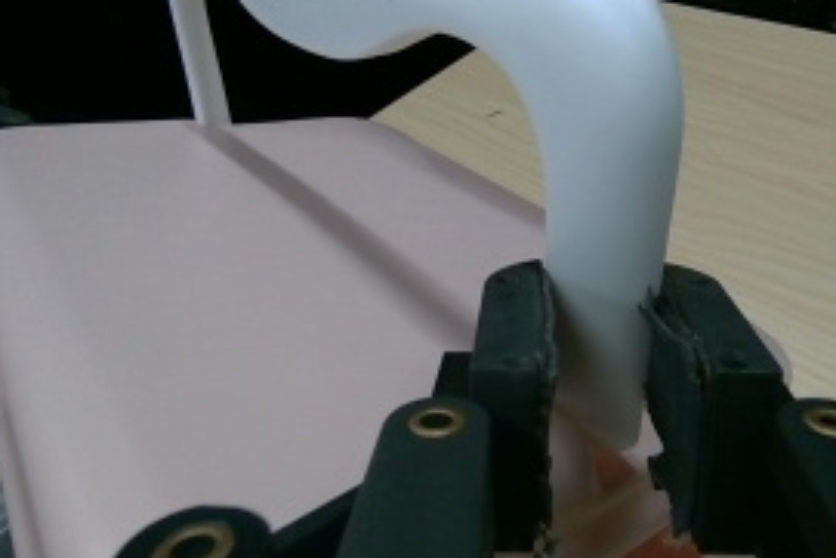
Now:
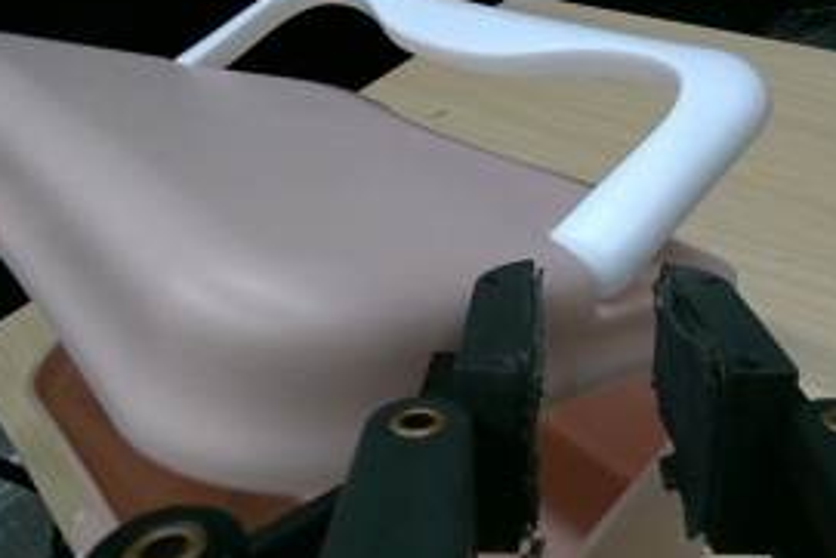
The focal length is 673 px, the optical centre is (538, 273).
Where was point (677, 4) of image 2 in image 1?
out of view
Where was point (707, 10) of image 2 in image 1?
out of view
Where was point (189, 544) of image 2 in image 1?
on the gripper
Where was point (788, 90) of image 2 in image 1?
out of view
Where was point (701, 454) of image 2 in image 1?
on the gripper
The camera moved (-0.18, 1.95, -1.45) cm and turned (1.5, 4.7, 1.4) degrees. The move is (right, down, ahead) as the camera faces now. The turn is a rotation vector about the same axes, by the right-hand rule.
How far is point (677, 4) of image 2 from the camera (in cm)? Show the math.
Match in image 1: out of view, so can't triangulate
Depth by eye ≈ 162.0 cm
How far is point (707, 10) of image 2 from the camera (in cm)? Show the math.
Match in image 1: out of view, so can't triangulate
Depth by eye ≈ 160.7 cm
